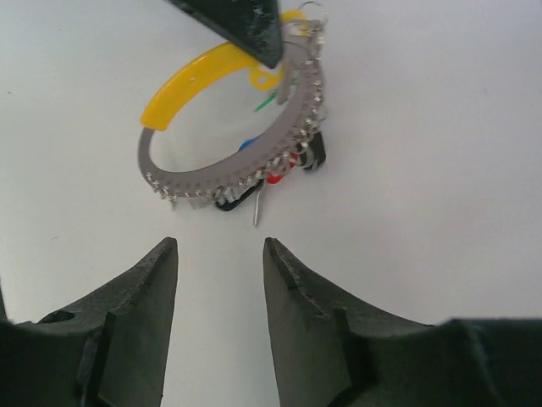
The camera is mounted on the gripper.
distance from fingertips to the yellow handle near (224, 59)? (Unit: centimetres)
11.1

